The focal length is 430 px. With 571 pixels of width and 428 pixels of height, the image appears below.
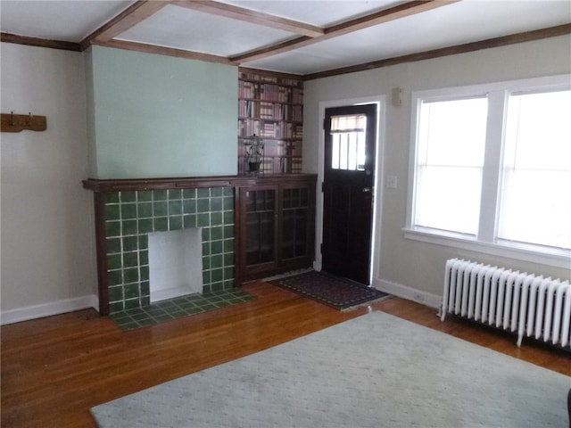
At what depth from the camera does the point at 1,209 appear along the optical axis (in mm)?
3506

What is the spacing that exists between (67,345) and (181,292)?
1.30m

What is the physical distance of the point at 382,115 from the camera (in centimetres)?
439

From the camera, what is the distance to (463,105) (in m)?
3.80

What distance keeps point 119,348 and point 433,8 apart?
10.3 feet

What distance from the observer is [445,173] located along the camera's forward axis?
3998mm

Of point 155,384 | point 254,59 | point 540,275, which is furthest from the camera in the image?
point 254,59

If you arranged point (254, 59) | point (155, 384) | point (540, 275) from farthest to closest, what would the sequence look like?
point (254, 59) → point (540, 275) → point (155, 384)

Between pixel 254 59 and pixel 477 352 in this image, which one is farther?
pixel 254 59

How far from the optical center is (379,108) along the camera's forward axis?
14.5 feet

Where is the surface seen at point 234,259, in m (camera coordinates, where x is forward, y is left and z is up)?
(4.54, 0.54, -0.48)

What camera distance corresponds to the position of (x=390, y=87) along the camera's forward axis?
429 cm

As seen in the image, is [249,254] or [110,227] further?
[249,254]

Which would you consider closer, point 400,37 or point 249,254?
point 400,37

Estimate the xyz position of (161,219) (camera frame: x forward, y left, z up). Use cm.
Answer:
(397, 115, -5)

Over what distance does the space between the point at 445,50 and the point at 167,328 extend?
3.37 metres

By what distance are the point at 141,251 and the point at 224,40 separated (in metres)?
1.99

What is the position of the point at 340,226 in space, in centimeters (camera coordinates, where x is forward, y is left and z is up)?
(497, -63, -15)

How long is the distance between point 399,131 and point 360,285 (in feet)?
5.49

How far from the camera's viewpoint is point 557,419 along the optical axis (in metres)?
2.39

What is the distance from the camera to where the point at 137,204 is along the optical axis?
3.82 m

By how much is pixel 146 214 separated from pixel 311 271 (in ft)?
7.15

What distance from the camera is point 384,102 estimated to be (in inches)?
171
